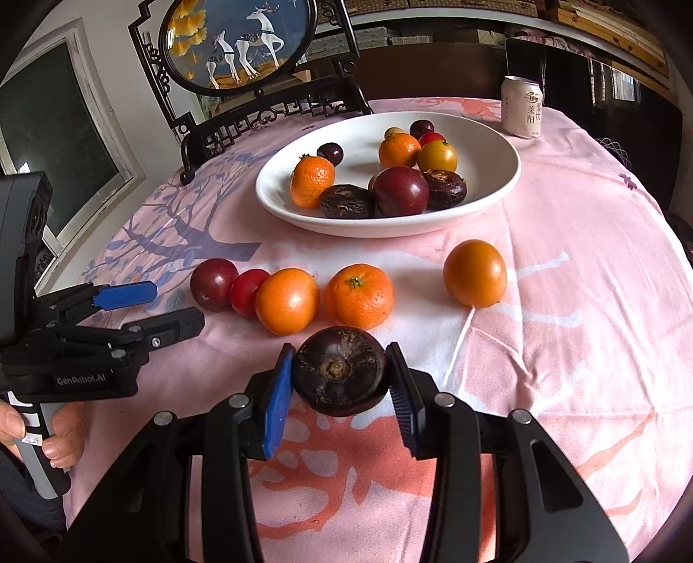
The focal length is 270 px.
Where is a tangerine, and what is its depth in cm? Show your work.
Pixel: (359, 296)
Opposite edges: (325, 287), (394, 303)
Span in pixels = √((394 − 325)² + (303 − 287)²) = 71 px
Real span ≈ 3.8 cm
Distance = focal length × real span / span in pixels = 270 × 3.8 / 71 = 14.5 cm
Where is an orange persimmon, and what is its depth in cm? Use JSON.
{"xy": [475, 272], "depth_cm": 12.4}
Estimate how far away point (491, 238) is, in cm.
16.8
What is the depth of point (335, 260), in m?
0.191
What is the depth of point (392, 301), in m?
0.141
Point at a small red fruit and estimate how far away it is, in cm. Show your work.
Pixel: (247, 291)
Opposite edges: (239, 314), (255, 268)
Span in pixels = √((255 − 239)² + (314 − 268)²) = 49 px
Real span ≈ 3.1 cm
Distance = focal length × real span / span in pixels = 270 × 3.1 / 49 = 17.1 cm
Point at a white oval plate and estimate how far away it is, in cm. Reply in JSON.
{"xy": [484, 147], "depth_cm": 22.6}
